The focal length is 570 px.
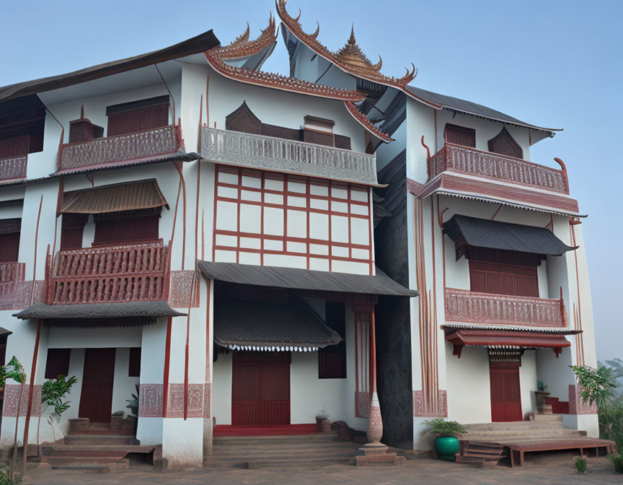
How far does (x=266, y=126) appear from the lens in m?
15.3

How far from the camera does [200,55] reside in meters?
13.6

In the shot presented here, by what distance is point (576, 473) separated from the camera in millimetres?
12359

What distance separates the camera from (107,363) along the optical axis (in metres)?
14.3

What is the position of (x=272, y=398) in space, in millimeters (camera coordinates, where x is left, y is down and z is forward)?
(1020, 4110, 15195)

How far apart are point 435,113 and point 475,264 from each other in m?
4.52

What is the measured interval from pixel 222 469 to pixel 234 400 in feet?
8.74

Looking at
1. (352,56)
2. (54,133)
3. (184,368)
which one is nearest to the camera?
(184,368)

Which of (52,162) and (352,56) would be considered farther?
(352,56)

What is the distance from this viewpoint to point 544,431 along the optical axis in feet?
50.9

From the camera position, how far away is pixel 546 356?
1686cm

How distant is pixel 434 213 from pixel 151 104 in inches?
316

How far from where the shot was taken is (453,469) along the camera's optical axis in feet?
41.5

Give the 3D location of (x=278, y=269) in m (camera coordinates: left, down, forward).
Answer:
(0.79, 0.65, 13.89)

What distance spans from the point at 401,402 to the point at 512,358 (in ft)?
12.8

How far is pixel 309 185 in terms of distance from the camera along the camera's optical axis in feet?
48.9

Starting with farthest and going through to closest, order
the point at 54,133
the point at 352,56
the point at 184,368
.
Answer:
the point at 352,56 → the point at 54,133 → the point at 184,368

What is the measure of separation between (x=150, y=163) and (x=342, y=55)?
24.7 feet

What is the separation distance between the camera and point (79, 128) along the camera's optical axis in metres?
14.8

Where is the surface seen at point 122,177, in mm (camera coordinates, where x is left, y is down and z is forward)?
(4679, -1595, 14203)

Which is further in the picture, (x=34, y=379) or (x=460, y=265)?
(x=460, y=265)

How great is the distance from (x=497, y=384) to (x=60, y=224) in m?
12.4
